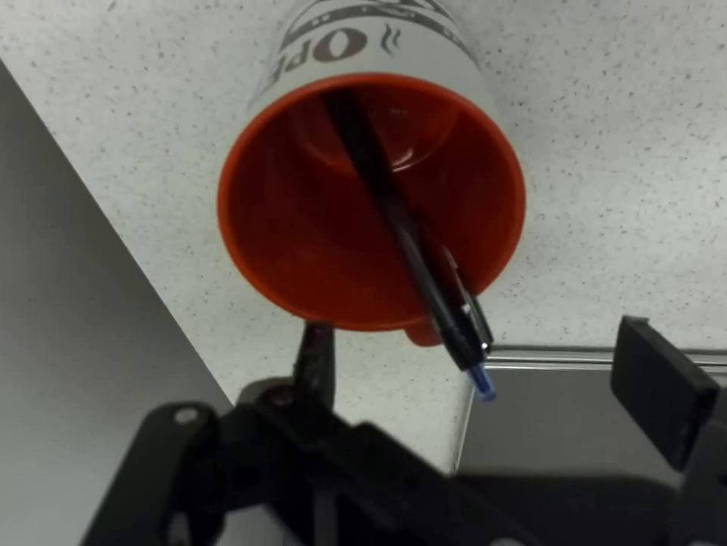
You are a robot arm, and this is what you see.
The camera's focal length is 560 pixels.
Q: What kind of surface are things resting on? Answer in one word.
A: Countertop
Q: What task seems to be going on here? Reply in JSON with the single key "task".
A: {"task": "picking up a pen from a mug or putting it in"}
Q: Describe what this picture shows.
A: A robot gripper is over a speckled white surface where a mug with a red-orange inside holds a black pen with a blue tip.
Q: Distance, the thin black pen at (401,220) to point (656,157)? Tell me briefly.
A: Roughly 0.139 meters.
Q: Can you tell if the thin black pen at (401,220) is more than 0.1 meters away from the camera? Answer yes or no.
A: yes
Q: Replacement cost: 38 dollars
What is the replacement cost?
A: The replacement cost is 38 dollars.
